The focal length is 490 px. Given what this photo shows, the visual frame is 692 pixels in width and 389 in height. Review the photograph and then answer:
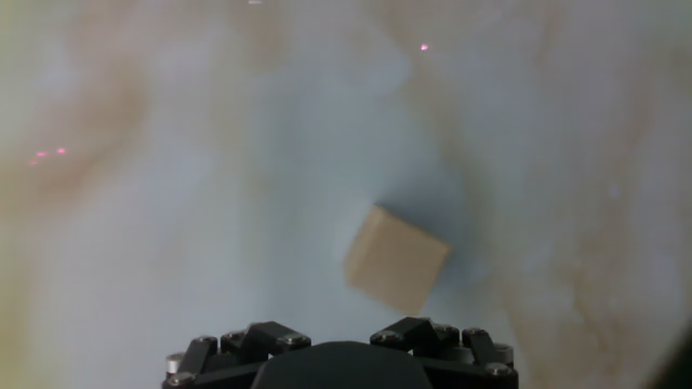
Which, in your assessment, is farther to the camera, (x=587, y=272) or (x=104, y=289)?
(x=587, y=272)

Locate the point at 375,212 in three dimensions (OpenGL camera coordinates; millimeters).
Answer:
(21, -17, -381)

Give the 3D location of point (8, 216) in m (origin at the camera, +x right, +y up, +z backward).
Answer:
(-0.264, -0.021, -0.379)

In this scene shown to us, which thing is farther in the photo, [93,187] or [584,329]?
[584,329]

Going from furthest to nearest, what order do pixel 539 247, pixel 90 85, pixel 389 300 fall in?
pixel 539 247 → pixel 90 85 → pixel 389 300

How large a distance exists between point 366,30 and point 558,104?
0.175 meters

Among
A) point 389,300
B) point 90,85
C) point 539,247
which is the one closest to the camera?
point 389,300

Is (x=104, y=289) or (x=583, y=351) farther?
(x=583, y=351)

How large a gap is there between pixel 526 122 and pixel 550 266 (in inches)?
5.00

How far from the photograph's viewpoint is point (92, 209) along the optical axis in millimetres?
385

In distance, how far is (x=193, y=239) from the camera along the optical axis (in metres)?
0.395

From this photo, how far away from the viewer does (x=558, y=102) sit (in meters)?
0.418

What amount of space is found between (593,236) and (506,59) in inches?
6.75

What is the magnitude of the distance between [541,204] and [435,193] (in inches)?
3.70

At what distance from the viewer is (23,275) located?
0.383 metres

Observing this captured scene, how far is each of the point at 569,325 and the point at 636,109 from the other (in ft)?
0.648

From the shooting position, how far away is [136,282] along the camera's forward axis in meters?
0.392

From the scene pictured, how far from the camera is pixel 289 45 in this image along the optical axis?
1.286ft

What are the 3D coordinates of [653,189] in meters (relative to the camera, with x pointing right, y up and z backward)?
(0.268, 0.000, -0.433)

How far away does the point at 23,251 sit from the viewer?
1.253 feet

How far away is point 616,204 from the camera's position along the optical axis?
43.0 centimetres

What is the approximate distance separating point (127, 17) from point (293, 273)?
0.239m

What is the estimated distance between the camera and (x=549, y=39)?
0.414 meters
